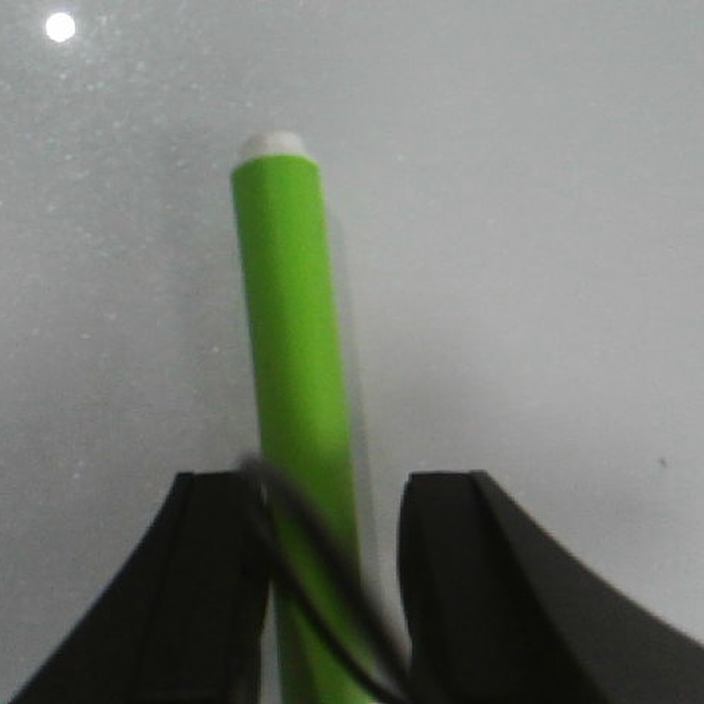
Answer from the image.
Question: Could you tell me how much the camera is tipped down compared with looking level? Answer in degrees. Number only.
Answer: 83

